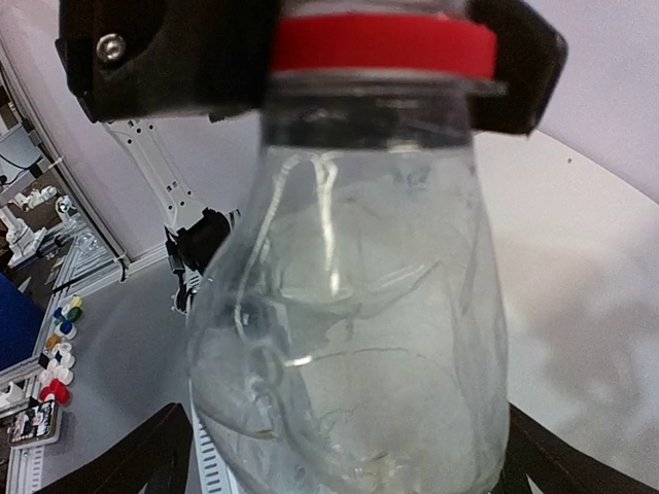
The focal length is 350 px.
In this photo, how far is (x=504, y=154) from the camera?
0.681 metres

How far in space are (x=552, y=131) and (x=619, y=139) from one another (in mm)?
198

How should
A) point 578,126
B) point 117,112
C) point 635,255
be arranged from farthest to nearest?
point 578,126
point 635,255
point 117,112

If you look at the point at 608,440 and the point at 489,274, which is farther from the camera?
the point at 489,274

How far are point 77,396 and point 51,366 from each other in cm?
11.8

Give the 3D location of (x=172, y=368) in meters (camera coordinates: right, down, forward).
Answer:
(-0.245, 0.190, 0.484)

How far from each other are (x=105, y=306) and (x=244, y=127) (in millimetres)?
484

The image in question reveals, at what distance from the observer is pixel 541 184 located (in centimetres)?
58.1

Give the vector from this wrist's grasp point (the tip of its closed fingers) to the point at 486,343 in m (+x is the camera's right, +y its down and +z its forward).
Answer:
(0.189, 0.066, 0.297)

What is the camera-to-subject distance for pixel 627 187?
506 millimetres

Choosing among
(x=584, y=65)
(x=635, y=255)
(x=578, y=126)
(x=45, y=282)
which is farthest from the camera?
(x=45, y=282)

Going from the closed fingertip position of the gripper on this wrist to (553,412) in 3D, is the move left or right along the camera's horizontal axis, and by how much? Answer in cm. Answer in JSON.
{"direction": "right", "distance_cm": 24.5}

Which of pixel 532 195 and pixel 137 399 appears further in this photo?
pixel 532 195

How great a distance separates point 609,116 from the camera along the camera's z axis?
0.508 meters

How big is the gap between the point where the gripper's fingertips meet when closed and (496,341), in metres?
0.364

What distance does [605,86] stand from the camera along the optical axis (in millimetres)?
483

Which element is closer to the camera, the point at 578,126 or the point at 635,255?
the point at 635,255

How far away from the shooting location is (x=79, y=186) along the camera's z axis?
601 mm

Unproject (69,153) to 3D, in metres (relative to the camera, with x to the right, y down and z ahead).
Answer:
(-0.527, -0.186, 0.556)

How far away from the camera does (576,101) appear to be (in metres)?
0.575

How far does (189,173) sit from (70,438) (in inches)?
22.18

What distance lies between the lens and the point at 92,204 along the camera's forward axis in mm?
634

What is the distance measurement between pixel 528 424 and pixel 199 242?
0.489 m

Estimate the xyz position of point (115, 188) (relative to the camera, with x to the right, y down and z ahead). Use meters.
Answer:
(-0.452, -0.120, 0.637)

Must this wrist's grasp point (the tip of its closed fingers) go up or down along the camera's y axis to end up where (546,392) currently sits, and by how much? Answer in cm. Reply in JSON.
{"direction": "down", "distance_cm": 11.4}

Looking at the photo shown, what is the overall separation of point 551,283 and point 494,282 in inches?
3.34

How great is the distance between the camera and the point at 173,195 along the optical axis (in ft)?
1.478
